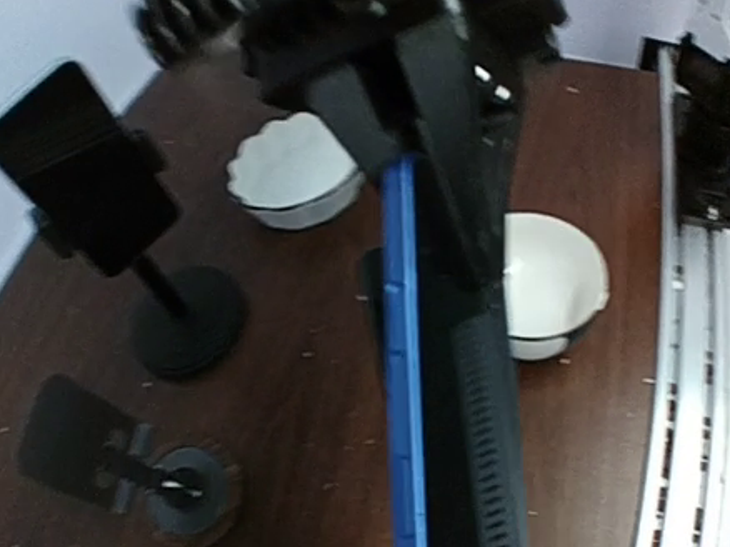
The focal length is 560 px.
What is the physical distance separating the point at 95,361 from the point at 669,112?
655mm

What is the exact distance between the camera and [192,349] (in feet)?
1.521

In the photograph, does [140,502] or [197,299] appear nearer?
[140,502]

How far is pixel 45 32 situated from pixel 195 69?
229 mm

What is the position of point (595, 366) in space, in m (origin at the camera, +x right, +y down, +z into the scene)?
(0.176, 0.069, 0.400)

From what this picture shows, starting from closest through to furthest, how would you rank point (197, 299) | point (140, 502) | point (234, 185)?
point (140, 502) → point (197, 299) → point (234, 185)

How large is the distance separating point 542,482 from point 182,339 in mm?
317

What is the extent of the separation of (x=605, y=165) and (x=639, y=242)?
0.327 feet

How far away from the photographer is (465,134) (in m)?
0.150

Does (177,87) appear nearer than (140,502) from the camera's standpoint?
No

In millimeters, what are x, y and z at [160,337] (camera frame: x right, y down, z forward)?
(-182, 54, 476)

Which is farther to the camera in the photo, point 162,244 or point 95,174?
point 162,244

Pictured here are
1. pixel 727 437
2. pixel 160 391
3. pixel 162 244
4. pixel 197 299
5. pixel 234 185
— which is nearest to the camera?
pixel 727 437

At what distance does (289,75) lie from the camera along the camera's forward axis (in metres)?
0.165

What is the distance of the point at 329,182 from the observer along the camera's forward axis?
55.3cm

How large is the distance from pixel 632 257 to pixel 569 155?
137 mm

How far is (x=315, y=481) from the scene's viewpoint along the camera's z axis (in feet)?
1.283

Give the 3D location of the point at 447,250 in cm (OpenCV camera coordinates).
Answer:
(2.4, -0.7, 16.2)

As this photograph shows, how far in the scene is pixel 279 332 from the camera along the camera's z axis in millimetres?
472

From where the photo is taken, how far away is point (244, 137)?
64.3cm

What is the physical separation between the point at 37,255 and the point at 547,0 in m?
0.639

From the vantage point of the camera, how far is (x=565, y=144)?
1.782 feet

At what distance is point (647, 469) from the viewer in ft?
1.129
